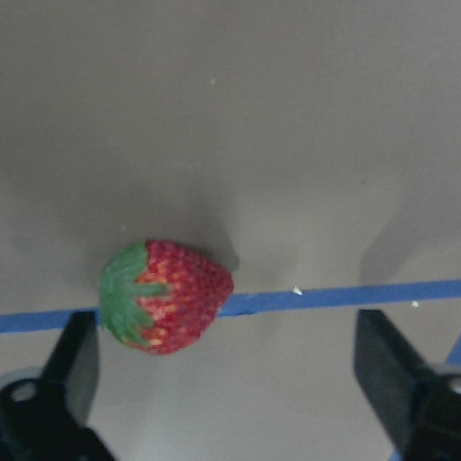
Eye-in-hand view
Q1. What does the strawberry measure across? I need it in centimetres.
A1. 3.2 centimetres or so.

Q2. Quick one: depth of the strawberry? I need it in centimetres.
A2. Roughly 12.6 centimetres from the viewpoint.

